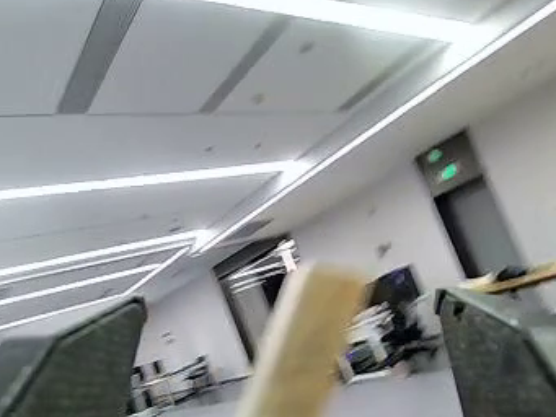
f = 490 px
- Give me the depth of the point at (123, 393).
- 87 millimetres
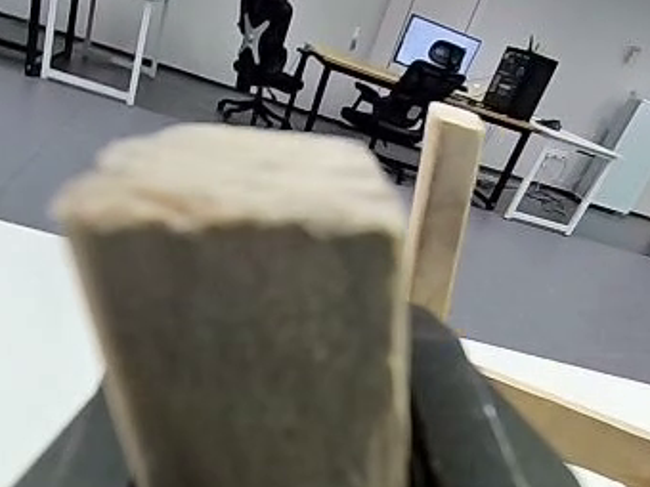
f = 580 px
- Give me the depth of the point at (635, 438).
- 193 millimetres
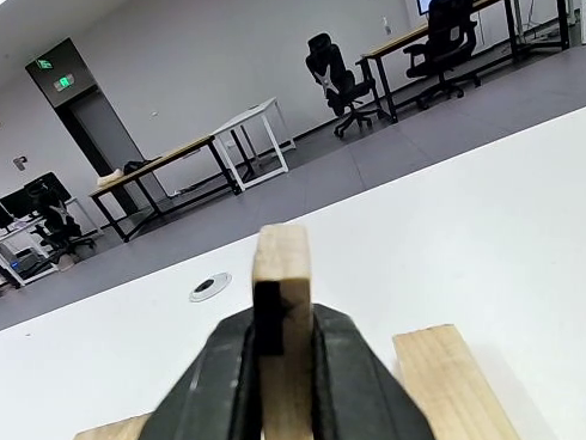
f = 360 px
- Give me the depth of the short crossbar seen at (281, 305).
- 72 millimetres
